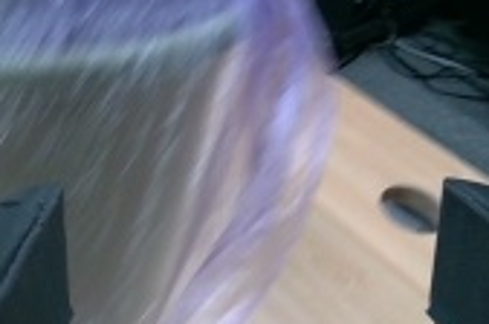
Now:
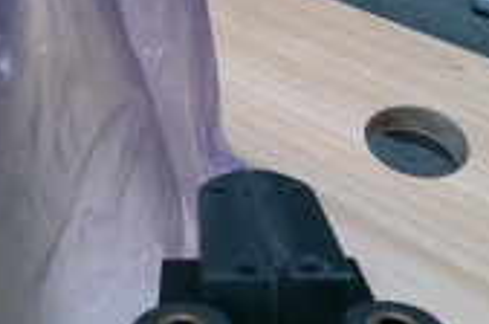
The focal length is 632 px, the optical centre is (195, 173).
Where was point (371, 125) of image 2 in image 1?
[387, 194]
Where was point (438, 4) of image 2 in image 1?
[485, 150]
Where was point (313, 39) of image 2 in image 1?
[363, 131]
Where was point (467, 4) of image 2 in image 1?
out of view
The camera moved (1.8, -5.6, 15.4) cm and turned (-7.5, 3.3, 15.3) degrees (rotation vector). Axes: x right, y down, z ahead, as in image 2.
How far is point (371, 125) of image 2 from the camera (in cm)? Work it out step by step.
In image 1: (387, 194)
Lens distortion: small
Corrected for the turn = (387, 194) rotated by (7.5, -3.3, -15.3) degrees = (338, 66)
Shift in y = 66 − 125 = -59 px
Pixels from centre = 66 − 173 = -107 px
Depth = (focal length × move down − pixels from centre × move ahead) ÷ shift = (632 × (-5.6) − (-107) × 15.4) ÷ (-59) = (-3539.2 − (-1647.8)) ÷ (-59) = -1891.4 ÷ (-59) = 32.1 cm
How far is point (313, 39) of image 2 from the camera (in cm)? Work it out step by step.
In image 1: (363, 131)
Lens distortion: small
Corrected for the turn = (363, 131) rotated by (7.5, -3.3, -15.3) degrees = (300, 10)
Shift in y = 10 − 39 = -29 px
Pixels from centre = 10 − 173 = -163 px
Depth = (focal length × move down − pixels from centre × move ahead) ÷ shift = (632 × (-5.6) − (-163) × 15.4) ÷ (-29) = (-3539.2 − (-2510.2)) ÷ (-29) = -1029 ÷ (-29) = 35.5 cm
